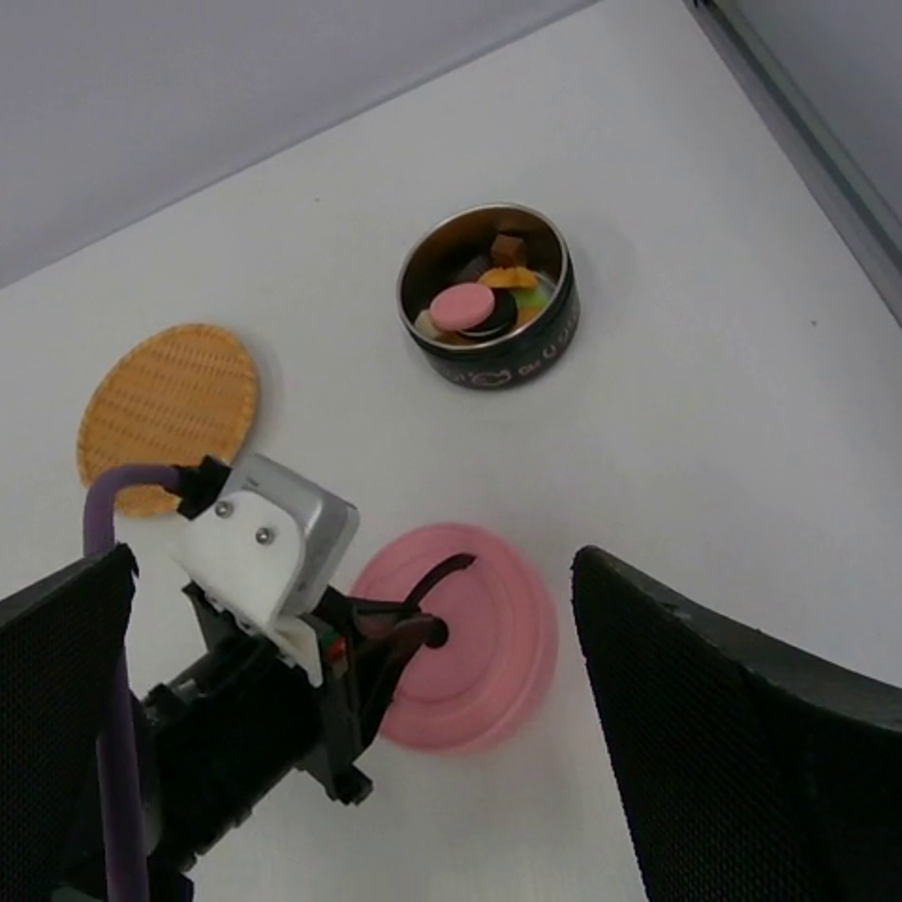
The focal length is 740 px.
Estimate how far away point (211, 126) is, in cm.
72.0
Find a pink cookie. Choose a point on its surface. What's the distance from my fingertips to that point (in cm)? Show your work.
Where the fingertips would meet: at (345, 557), depth ~ 14.9 cm
Pink cookie: at (463, 305), depth ~ 50.0 cm
Ahead = object depth - fingertip depth = 50.0 - 14.9 = 35.1 cm
Right of the fingertips ~ 7.1 cm
Down from the fingertips ~ -12.3 cm
Total distance = sqrt(ahead**2 + right**2 + down**2) = sqrt(35.1**2 + 7.1**2 + (-12.3)**2) = 37.9 cm
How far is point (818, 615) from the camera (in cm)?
39.0
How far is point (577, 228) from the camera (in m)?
0.554
